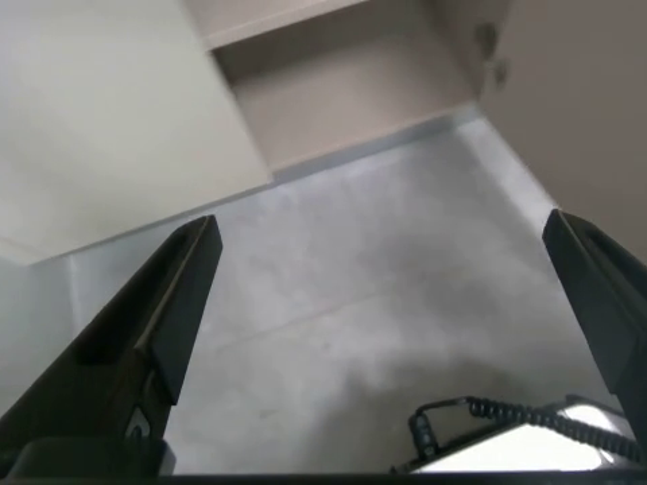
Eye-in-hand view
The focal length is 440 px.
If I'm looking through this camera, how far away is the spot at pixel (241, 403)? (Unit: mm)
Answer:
about 735 millimetres
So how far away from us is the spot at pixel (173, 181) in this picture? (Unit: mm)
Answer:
about 676 millimetres
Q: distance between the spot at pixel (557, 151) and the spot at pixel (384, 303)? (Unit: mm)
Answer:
about 362 millimetres
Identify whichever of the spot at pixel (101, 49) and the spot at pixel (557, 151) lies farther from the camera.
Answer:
the spot at pixel (557, 151)
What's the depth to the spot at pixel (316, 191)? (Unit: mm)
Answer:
about 845 millimetres
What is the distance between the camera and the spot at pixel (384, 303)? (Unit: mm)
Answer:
about 762 millimetres
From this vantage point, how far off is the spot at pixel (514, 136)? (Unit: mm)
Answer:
about 686 millimetres
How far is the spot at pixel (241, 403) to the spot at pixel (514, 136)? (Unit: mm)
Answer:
about 621 millimetres
